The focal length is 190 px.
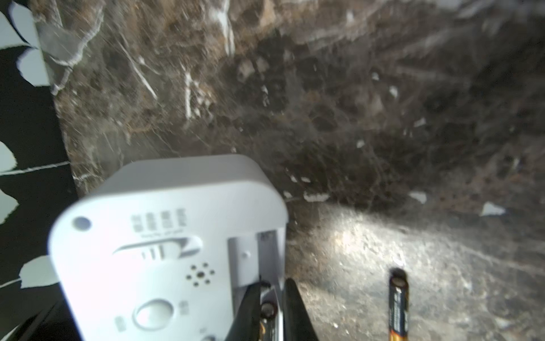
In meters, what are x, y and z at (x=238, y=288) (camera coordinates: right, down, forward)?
(-0.014, 0.047, 0.085)

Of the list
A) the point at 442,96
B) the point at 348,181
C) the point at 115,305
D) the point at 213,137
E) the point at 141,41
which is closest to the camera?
the point at 115,305

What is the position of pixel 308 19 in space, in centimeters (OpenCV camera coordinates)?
(2.4, -8.7, 11.5)

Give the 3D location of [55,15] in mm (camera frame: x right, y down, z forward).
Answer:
(-334, -232, 298)

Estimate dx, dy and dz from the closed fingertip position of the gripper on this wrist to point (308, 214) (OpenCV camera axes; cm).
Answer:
(2.8, -2.4, 4.7)

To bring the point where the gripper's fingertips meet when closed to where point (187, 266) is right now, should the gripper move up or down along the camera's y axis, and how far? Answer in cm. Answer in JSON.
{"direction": "up", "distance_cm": 1.8}

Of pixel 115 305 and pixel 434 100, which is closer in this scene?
pixel 115 305

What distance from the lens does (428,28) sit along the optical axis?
0.090 metres

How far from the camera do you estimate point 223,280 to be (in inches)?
3.08

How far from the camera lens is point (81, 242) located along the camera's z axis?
6.1 centimetres

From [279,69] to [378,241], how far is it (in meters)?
0.124

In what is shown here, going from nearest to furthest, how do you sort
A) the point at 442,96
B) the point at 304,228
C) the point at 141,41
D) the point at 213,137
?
the point at 442,96, the point at 304,228, the point at 213,137, the point at 141,41

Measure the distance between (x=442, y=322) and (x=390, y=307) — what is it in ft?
0.089

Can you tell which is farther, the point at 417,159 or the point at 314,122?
the point at 314,122

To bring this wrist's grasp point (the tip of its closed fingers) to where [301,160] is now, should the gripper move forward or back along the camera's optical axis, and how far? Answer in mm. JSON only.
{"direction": "forward", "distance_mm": 41}

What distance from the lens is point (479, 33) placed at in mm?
82

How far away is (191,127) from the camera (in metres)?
0.189

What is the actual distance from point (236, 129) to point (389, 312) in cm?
16.5

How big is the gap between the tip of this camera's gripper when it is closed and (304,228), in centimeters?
5.9

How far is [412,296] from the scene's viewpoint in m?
0.117

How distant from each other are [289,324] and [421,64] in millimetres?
123

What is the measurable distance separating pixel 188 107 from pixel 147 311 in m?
0.160

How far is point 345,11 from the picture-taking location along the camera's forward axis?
105mm

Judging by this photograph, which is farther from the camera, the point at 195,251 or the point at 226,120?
the point at 226,120

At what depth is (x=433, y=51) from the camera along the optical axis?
0.090 m

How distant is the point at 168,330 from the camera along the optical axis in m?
0.078

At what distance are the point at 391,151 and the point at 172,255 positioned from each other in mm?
117
